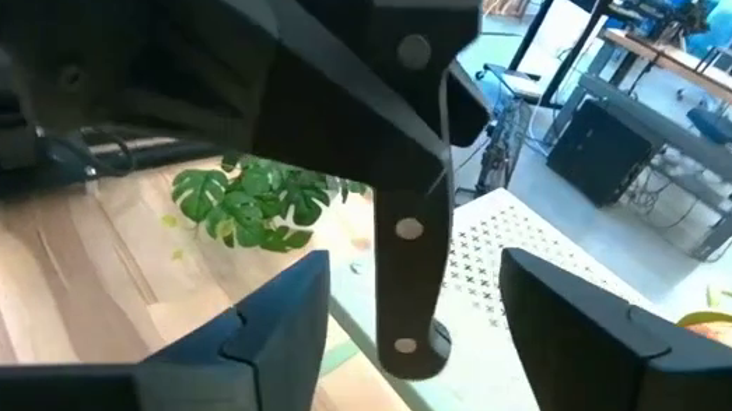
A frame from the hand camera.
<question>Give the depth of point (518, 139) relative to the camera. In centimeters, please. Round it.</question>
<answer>197</answer>
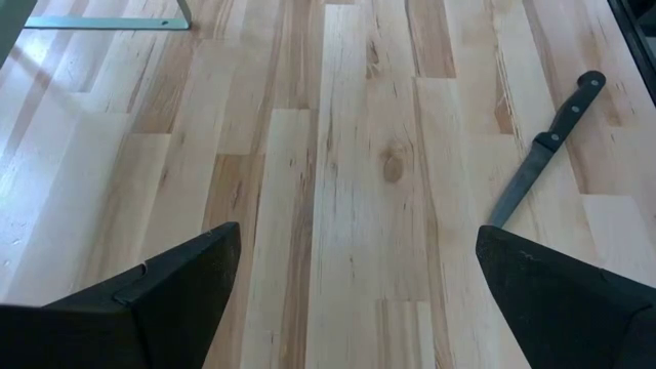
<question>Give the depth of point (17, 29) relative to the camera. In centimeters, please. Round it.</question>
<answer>15</answer>
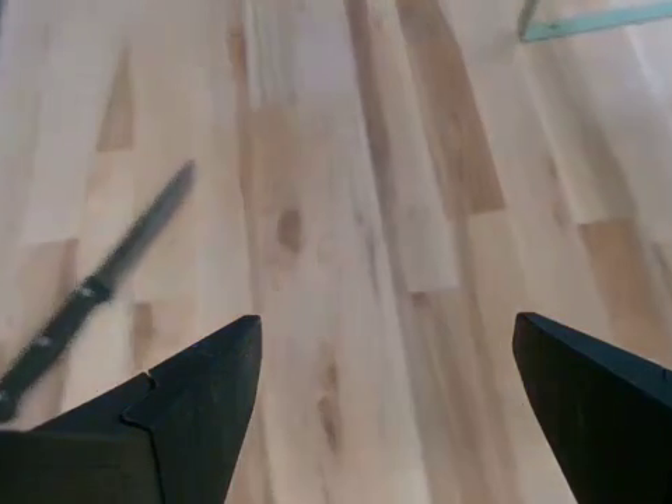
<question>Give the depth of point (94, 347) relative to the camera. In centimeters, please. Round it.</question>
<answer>31</answer>
